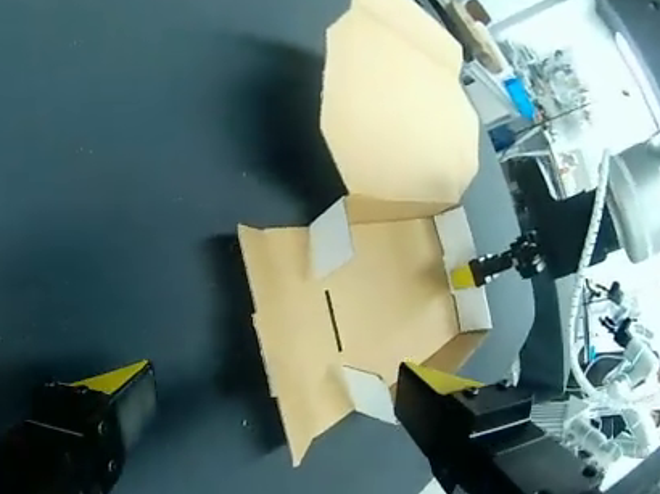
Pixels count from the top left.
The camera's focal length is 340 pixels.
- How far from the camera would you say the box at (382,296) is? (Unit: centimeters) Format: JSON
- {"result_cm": 28.1}
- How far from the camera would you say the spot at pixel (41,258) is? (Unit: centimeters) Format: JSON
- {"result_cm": 11.6}
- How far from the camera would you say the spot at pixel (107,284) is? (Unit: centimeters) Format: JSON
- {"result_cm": 13.8}
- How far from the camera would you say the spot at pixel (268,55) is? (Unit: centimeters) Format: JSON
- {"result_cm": 26.2}
